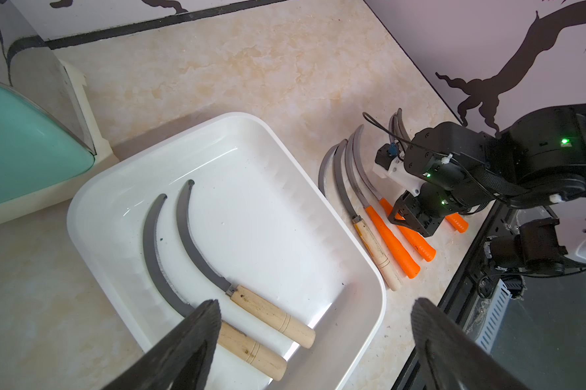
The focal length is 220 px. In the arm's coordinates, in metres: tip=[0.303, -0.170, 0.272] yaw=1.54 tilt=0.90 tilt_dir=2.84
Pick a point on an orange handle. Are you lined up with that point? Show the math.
Orange handle: pixel (409, 266)
Spot straight below the gripper: (256, 291)
Offset right in the picture ≈ 0.267 m
Offset up in the picture ≈ 0.037 m
Picture right, in the arm's axes = (cos(yaw), sin(yaw)) = (cos(1.54), sin(1.54)) = (0.031, 1.000)
Picture up, in the arm's axes = (-sin(yaw), cos(yaw)) = (-1.000, 0.031)
Move = offset right * picture right + offset up * picture up = 0.267 * (0.031, 1.000) + 0.037 * (-1.000, 0.031) = (-0.029, 0.268) m
Goal = tip + move = (0.303, -0.170) + (-0.029, 0.268) = (0.274, 0.098) m
Distance to move = sqrt((-0.029)^2 + 0.268^2) = 0.270 m
Lined up (within 0.02 m)? 0.270 >= 0.02, so no
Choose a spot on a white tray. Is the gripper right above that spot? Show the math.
White tray: pixel (270, 234)
Spot straight below the gripper: (256, 291)
Offset right in the picture ≈ 0.014 m
Offset up in the picture ≈ 0.077 m
Picture right, in the arm's axes = (cos(yaw), sin(yaw)) = (cos(1.54), sin(1.54)) = (0.031, 1.000)
Picture up, in the arm's axes = (-sin(yaw), cos(yaw)) = (-1.000, 0.031)
Move = offset right * picture right + offset up * picture up = 0.014 * (0.031, 1.000) + 0.077 * (-1.000, 0.031) = (-0.077, 0.016) m
Goal = tip + move = (0.303, -0.170) + (-0.077, 0.016) = (0.226, -0.154) m
Distance to move = sqrt((-0.077)^2 + 0.016^2) = 0.079 m
Lined up (within 0.02 m)? 0.079 >= 0.02, so no
